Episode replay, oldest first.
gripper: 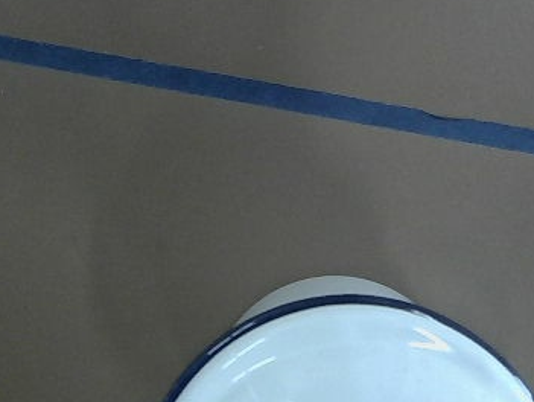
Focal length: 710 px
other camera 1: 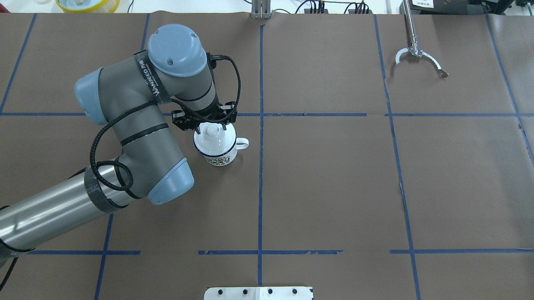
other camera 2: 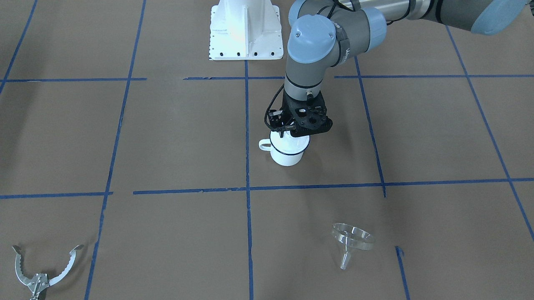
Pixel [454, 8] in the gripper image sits 275 mm from the camera.
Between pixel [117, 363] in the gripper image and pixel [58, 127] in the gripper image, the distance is 96 mm.
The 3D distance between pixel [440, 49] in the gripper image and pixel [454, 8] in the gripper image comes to 17 mm.
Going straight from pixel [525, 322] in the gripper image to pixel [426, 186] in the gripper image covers 66 mm.
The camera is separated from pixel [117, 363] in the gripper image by 286 mm.
